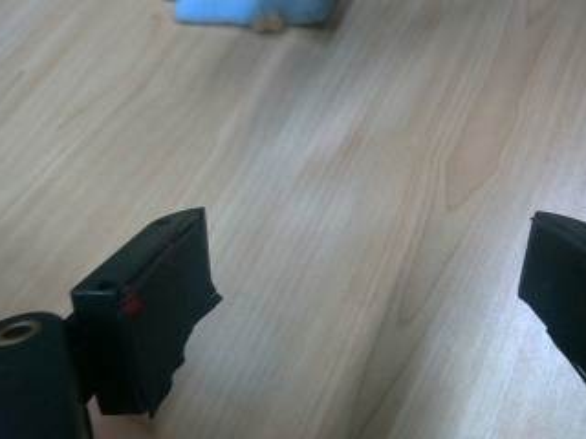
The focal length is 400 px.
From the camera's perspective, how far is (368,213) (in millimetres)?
189

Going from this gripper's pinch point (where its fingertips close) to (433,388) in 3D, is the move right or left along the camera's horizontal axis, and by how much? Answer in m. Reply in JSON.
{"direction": "right", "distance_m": 0.036}

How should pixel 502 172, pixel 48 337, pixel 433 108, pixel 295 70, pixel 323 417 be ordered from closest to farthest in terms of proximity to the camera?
1. pixel 48 337
2. pixel 323 417
3. pixel 502 172
4. pixel 433 108
5. pixel 295 70

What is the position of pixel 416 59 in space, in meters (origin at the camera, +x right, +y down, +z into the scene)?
(0.070, -0.091, 0.220)

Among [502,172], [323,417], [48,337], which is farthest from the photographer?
[502,172]

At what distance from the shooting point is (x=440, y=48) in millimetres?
219

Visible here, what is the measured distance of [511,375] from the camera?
0.491 ft

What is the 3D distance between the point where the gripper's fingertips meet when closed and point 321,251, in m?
0.07

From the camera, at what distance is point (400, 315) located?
168mm

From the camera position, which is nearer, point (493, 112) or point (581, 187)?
point (581, 187)

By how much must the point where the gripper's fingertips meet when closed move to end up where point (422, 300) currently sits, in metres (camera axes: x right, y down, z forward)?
(0.036, 0.028, 0.056)

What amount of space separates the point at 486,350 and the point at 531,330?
21 mm

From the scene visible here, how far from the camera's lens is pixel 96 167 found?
0.763 ft

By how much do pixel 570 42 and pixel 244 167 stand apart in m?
0.19

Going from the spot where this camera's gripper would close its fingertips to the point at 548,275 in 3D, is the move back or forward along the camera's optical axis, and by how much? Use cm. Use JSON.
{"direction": "back", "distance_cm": 2.7}

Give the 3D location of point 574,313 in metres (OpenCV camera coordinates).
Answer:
(0.059, 0.020, 0.077)

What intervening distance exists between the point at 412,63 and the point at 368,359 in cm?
16.2

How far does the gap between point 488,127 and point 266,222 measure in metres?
0.12

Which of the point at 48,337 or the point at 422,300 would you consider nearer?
the point at 48,337

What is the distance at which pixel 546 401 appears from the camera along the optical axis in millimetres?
144

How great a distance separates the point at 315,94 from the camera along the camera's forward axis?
0.22 m

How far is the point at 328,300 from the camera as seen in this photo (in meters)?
0.18

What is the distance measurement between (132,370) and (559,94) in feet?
0.74

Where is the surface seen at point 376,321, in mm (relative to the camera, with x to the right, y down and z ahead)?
(36, 44, 169)

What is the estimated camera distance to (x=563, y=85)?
0.20m

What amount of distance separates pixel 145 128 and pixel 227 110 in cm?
4.9

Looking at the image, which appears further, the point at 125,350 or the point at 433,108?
the point at 433,108
